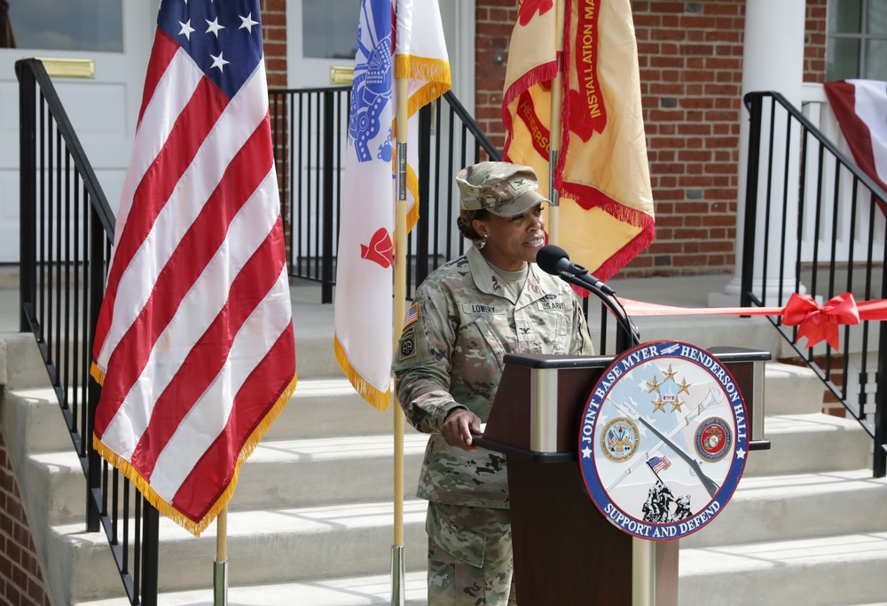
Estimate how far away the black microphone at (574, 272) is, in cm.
479.3
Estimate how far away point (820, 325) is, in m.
10.299
